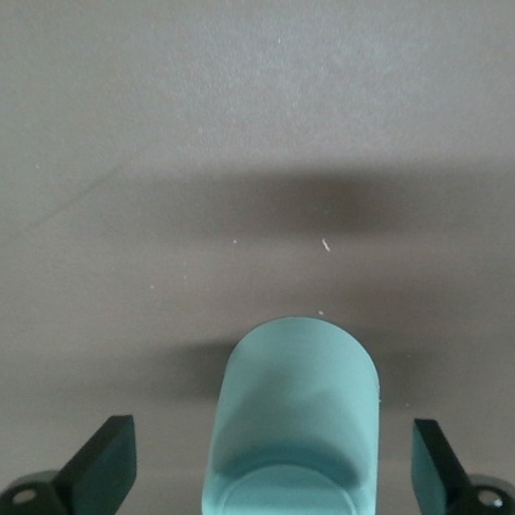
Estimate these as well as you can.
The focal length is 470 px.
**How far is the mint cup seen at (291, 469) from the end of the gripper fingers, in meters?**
Roughly 0.024 meters

